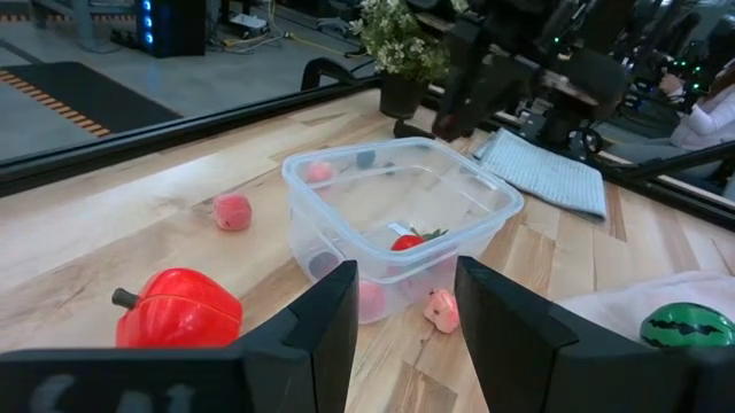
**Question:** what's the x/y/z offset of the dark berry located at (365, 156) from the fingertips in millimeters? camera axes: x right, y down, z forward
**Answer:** (-15, -62, 194)

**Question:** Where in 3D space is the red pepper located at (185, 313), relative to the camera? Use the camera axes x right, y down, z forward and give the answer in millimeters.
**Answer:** (-93, 52, 184)

